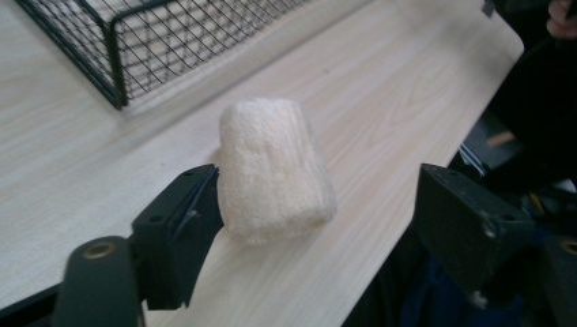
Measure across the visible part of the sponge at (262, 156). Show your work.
Actual size ≈ 8.1 cm
Edges: (244, 102), (289, 237)
Size in pixels = √((289 - 244)² + (237 - 102)²) = 142 px
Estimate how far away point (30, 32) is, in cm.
19.2
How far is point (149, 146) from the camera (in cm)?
19.5
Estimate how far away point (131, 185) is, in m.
0.183
